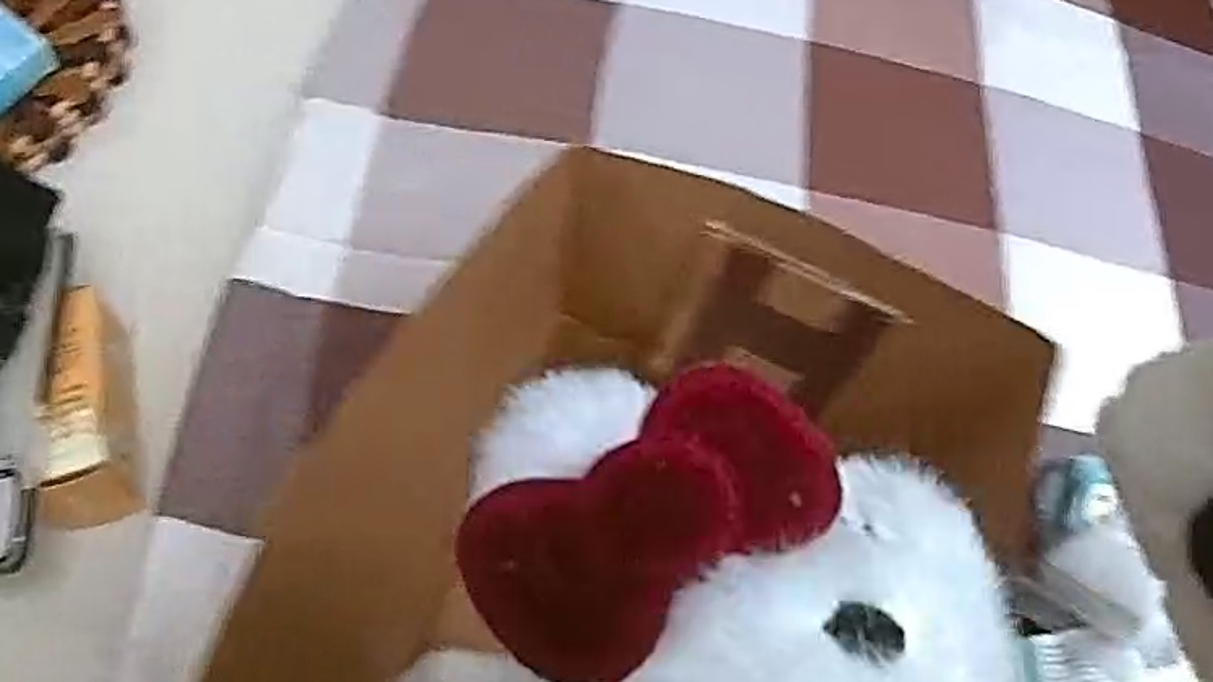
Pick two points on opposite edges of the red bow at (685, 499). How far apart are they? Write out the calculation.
Real size ≈ 3.6 cm
Edges: (492, 628), (808, 418)
Size in the image = √((808 − 492)² + (628 − 418)²) = 379 px
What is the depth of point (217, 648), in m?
0.19
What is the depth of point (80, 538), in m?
0.34
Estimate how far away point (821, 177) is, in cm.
47.5
